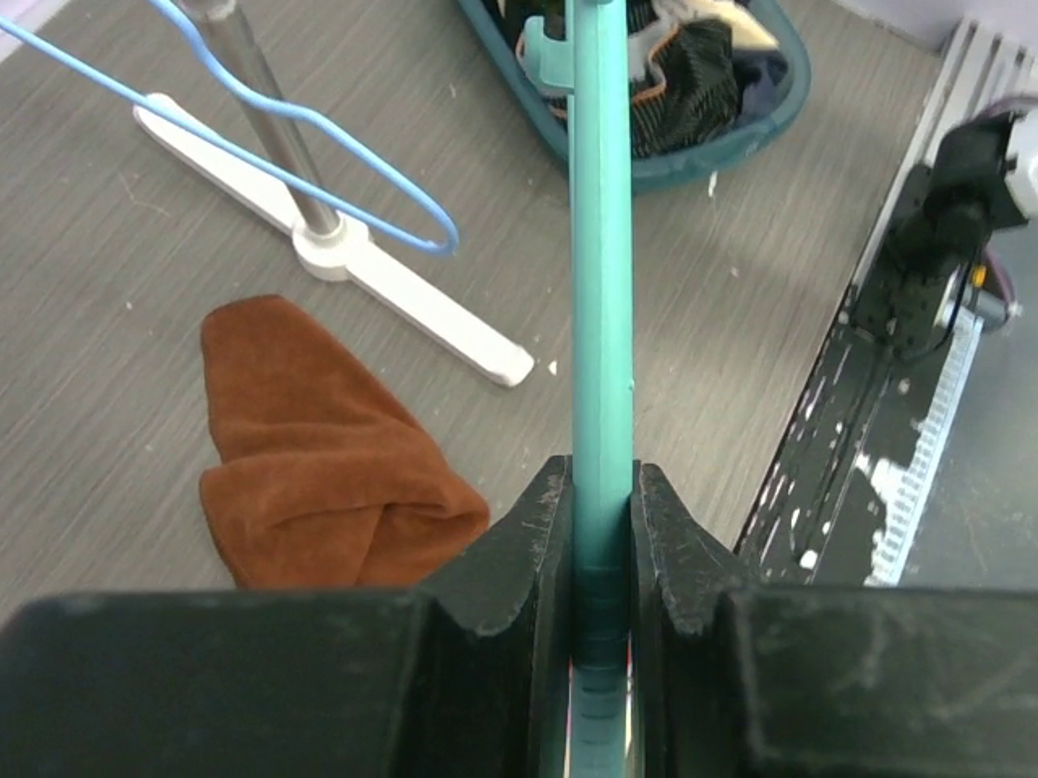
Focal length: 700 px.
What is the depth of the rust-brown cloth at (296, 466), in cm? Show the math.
True span ≈ 15.1 cm
Endpoints: (214, 539), (384, 389)
Span in pixels = √((384 − 214)² + (539 − 389)²) = 227 px
Distance = focal length × true span / span in pixels = 700 × 15.1 / 227 = 46.6 cm
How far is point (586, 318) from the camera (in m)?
0.122
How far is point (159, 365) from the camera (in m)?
0.512
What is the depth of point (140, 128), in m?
0.563
